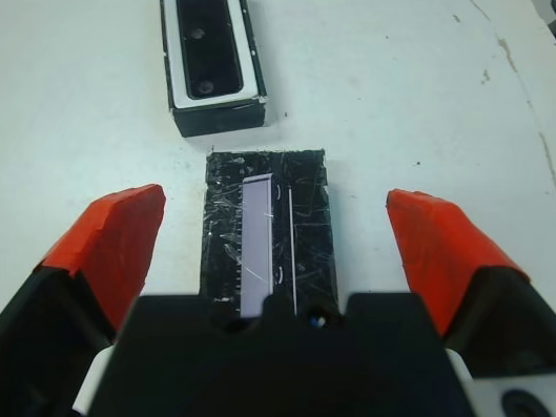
Checking: how far is point (330,169) from my camera right now (m)?
0.184
I want to know how far point (201,101) is from the camera. In m, please.
0.171
Please report the distance between the lens and point (484,365). In m, please.
0.073
Say the depth of point (165,108). In m, please.
0.203
What is the distance between the camera and point (493,112) (m)?
0.195
How far do you reckon point (484,365) is from point (201,101) (m)?
0.162
